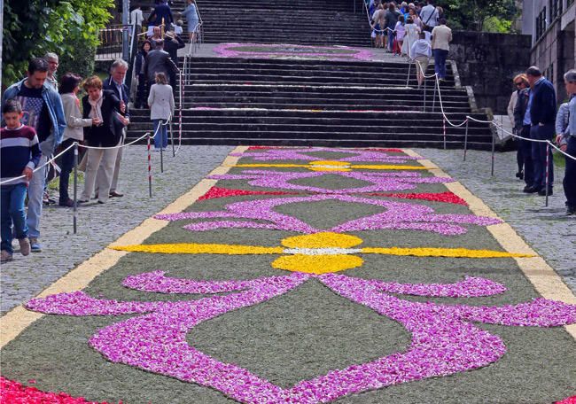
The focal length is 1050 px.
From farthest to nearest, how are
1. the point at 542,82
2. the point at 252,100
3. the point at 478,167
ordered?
the point at 252,100 > the point at 478,167 > the point at 542,82

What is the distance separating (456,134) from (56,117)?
1435 cm

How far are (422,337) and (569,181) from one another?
669 centimetres

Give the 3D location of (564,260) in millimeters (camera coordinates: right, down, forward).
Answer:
(2463, 526, 9406)

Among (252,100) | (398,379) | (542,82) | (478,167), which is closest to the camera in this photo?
(398,379)

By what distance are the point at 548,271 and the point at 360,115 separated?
16.3 meters

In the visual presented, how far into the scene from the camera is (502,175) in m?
17.5

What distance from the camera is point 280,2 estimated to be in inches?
1720

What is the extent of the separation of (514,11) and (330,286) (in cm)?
4736

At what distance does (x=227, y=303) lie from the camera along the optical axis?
24.7 feet

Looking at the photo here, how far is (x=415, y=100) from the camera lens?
27.1 meters

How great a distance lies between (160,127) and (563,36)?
706 inches

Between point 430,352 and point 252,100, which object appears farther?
point 252,100

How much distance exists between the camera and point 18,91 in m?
10.9

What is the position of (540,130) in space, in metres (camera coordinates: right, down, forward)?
(3.52, -0.99, 14.65)

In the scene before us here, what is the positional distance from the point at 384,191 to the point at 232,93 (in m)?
12.6

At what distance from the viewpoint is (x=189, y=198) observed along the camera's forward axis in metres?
13.9

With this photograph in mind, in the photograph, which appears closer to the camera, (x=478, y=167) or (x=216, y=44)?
(x=478, y=167)

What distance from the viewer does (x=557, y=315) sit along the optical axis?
23.6 ft

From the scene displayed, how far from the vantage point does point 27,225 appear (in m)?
9.77

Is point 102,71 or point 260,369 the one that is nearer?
point 260,369

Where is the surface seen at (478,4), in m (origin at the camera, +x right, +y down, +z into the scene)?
(7.80, -8.09, 43.28)

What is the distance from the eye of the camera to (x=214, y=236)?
10656 millimetres
